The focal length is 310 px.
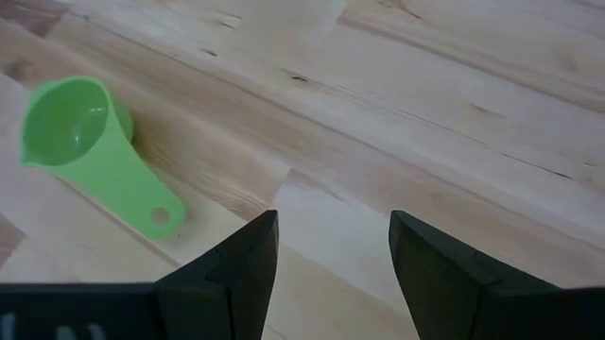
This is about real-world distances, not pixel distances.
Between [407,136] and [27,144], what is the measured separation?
246 millimetres

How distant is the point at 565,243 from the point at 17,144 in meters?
0.383

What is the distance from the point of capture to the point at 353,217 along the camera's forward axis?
0.606ft

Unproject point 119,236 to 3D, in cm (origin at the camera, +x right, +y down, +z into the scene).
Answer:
(-12.7, 4.3, 20.6)

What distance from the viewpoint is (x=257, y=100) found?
21.9 cm

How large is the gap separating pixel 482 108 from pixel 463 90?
0.054 feet

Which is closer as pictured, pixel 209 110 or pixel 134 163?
pixel 134 163

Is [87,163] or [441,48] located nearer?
[87,163]

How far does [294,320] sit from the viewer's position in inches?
6.84

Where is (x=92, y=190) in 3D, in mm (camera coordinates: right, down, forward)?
(-129, 10, 183)

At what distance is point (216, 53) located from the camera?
23.7cm

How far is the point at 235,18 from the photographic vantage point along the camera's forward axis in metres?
0.244

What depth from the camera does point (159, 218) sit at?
0.184m

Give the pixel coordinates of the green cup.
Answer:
(85, 142)

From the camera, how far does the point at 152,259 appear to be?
0.198 metres

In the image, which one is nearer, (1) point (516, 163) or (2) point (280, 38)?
(1) point (516, 163)

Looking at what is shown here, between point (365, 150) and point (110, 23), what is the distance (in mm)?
249

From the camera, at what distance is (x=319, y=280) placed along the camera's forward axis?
6.99 inches
